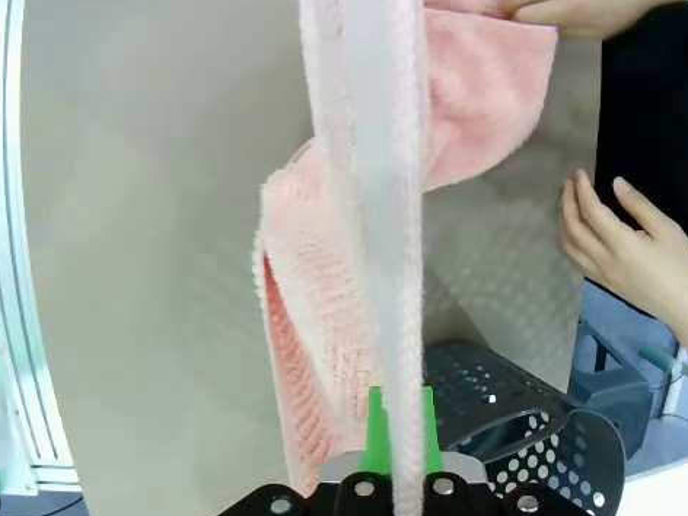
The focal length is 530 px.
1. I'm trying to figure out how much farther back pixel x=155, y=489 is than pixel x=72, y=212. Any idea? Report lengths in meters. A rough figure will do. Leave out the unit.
0.08
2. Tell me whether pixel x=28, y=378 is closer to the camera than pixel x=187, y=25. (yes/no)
no
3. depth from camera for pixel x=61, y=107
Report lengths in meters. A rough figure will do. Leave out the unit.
0.44
